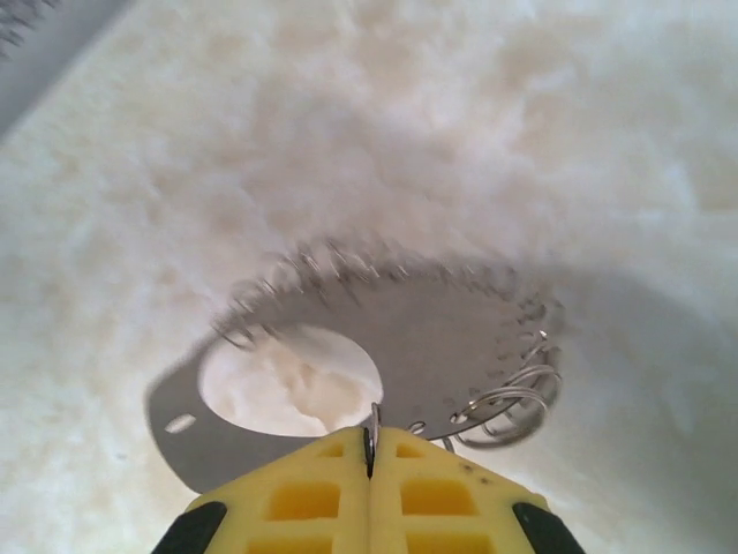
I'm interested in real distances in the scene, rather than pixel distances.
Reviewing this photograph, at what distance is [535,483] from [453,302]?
3.22 inches

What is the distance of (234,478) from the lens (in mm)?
217

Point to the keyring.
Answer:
[461, 335]

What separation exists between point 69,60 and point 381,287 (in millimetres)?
546

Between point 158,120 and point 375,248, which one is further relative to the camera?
point 158,120

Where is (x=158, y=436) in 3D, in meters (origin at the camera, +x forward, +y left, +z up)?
(0.245, 0.115, -0.084)

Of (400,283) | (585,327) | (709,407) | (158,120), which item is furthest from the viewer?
(158,120)

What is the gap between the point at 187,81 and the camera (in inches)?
15.40

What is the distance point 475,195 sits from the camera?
23.2cm

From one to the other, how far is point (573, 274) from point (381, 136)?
0.141 m

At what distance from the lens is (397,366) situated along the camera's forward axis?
0.210m

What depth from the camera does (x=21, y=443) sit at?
283mm

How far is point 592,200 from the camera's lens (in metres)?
0.207

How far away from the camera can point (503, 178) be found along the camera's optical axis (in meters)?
0.230

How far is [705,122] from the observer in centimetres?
20.2

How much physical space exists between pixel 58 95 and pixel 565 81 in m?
0.514

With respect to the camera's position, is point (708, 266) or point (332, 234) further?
point (332, 234)

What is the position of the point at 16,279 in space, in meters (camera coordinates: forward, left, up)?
(0.364, 0.286, 0.002)
